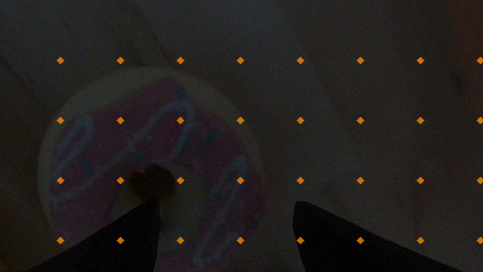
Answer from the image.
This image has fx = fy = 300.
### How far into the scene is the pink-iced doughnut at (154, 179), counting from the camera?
about 11.0cm

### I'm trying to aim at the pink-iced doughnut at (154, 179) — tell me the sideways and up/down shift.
2.7cm left and 1.1cm up

